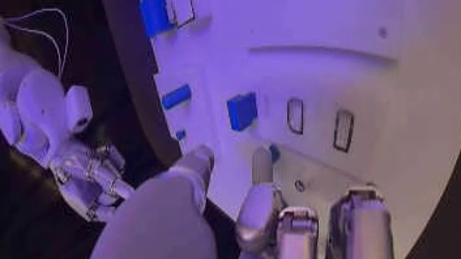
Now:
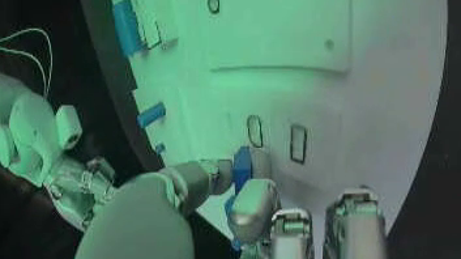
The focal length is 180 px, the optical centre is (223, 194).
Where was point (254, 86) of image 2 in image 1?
[298, 68]
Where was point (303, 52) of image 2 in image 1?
[354, 37]
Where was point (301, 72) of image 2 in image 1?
[350, 57]
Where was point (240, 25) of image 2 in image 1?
[288, 4]
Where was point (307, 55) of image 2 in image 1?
[358, 40]
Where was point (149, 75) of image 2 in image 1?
[174, 56]
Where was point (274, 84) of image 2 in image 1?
[322, 67]
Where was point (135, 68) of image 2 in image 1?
[157, 50]
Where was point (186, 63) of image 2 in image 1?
[220, 42]
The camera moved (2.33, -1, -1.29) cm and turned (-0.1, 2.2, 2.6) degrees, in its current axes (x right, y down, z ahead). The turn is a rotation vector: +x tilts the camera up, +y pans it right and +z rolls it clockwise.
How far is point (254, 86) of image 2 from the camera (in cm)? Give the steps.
In image 1: (298, 68)
Lens distortion: too large to triangulate
Estimated depth ≈ 12.5 cm
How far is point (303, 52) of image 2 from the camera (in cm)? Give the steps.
In image 1: (354, 37)
Lens distortion: too large to triangulate
Estimated depth ≈ 8.9 cm
